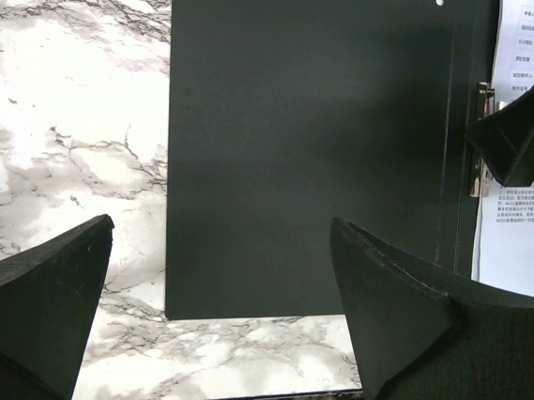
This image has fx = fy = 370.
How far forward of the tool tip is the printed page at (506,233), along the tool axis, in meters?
approximately 0.093 meters
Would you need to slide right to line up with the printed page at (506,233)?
yes
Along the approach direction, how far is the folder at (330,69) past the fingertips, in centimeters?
approximately 17.6 centimeters
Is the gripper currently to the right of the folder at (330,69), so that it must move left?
no
